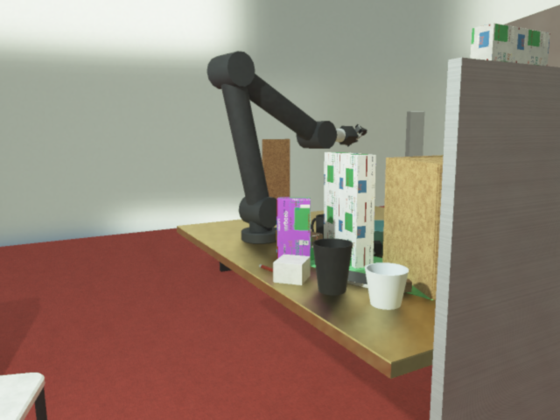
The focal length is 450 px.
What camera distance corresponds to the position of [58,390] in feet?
6.692

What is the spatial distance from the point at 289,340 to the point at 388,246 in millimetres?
1480

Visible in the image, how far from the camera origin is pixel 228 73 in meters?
1.311

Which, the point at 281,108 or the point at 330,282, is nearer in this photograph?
the point at 330,282

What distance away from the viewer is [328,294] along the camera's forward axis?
3.308 ft

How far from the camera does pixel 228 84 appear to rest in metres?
1.353

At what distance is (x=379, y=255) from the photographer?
133.4cm

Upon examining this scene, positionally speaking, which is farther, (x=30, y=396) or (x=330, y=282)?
(x=30, y=396)

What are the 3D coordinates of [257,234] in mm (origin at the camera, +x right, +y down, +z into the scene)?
(-73, 81, 1470)

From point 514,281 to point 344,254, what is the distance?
15.44 inches

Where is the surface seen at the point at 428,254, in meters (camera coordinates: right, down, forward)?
(0.323, 0.096, 0.980)

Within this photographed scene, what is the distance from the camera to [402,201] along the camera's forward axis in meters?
1.098

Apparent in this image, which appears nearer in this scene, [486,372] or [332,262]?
[486,372]

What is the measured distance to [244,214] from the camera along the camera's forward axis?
4.959 feet

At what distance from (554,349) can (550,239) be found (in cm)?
18.9

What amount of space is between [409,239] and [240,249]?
554 mm

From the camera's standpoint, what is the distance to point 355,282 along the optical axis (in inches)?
41.95
